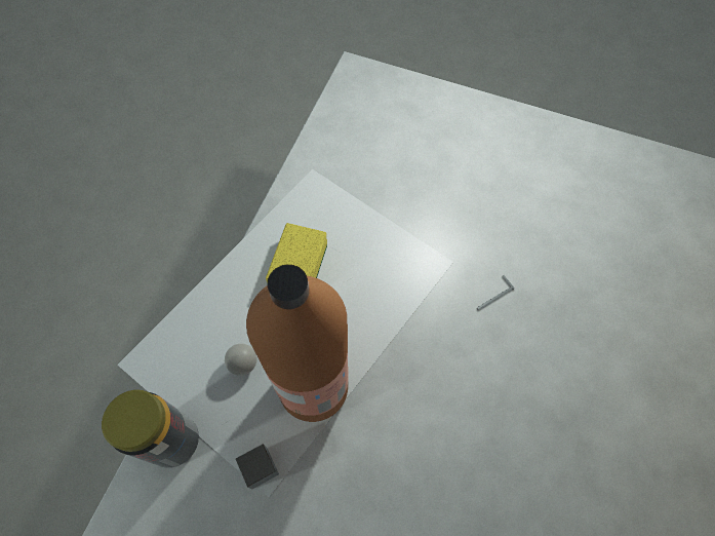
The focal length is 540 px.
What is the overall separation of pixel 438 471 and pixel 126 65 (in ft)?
6.207

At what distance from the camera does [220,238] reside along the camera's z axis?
1.648 meters

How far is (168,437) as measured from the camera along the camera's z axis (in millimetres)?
541

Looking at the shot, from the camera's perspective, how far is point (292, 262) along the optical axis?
2.329ft

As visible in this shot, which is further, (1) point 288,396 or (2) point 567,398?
(2) point 567,398

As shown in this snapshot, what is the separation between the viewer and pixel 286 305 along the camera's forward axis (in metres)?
0.396

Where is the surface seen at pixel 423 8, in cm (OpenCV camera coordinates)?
(25.5, -100.7, 211.7)

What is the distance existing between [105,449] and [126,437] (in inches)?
39.56

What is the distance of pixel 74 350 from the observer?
1.484 metres

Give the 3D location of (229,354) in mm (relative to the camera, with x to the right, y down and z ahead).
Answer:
(-157, 106, 653)

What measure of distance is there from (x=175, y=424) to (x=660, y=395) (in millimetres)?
586

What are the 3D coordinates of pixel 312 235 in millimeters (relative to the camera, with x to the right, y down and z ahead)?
(-61, -44, 728)

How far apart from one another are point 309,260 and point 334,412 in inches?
7.84

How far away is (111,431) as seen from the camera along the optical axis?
51.2cm

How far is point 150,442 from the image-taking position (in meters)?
0.514

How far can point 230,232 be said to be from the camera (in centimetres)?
165.8

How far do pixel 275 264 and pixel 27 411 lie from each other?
1.103m

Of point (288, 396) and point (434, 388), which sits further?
point (434, 388)

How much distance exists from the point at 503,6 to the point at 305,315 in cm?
210.3

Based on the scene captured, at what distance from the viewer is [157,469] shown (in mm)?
628
